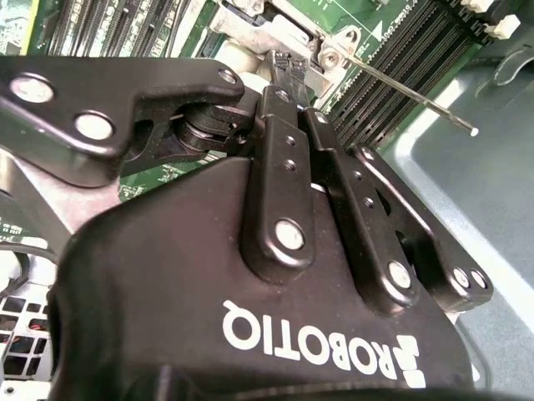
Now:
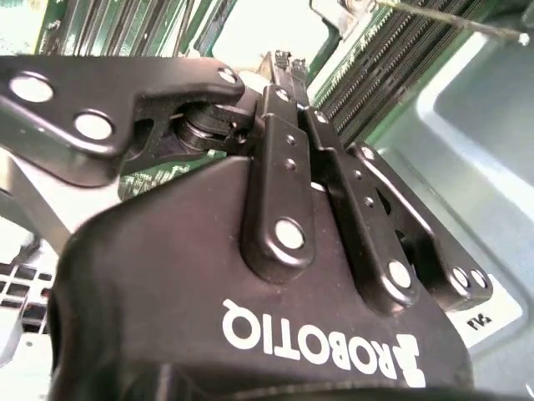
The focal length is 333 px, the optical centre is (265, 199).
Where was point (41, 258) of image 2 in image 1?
[30, 288]
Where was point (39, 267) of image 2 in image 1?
[28, 298]
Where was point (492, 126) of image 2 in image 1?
[463, 182]
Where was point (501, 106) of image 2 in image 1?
[472, 162]
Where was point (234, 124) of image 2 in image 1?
moved
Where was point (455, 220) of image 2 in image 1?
hidden
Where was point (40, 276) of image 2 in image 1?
[29, 307]
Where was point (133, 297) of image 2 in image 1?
on the gripper
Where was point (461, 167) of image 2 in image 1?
hidden
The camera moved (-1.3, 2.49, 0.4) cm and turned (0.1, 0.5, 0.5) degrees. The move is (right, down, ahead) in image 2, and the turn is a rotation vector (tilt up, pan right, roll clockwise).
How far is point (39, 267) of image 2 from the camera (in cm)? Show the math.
Match in image 1: (28, 298)
Lens distortion: small
Corrected for the turn = (28, 298) rotated by (-0.1, -0.5, -0.5) degrees = (24, 301)
Shift in y = 301 - 267 = 34 px
Pixels from centre = 301 - 199 = 102 px
Depth = (focal length * move down - pixels from centre * move ahead) / shift = (333 * 2.49 - 102 * 0.4) / 34 = (829.17 - 40.8) / 34 = 788.37 / 34 = 23.2 cm
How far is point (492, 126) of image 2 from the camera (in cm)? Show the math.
Match in image 1: (463, 182)
Lens distortion: small
Corrected for the turn = (463, 182) rotated by (-0.1, -0.5, -0.5) degrees = (459, 181)
Shift in y = 181 - 126 = 55 px
Pixels from centre = 181 - 199 = -18 px
Depth = (focal length * move down - pixels from centre * move ahead) / shift = (333 * 2.49 - (-18) * 0.4) / 55 = (829.17 - (-7.2)) / 55 = 836.37 / 55 = 15.2 cm
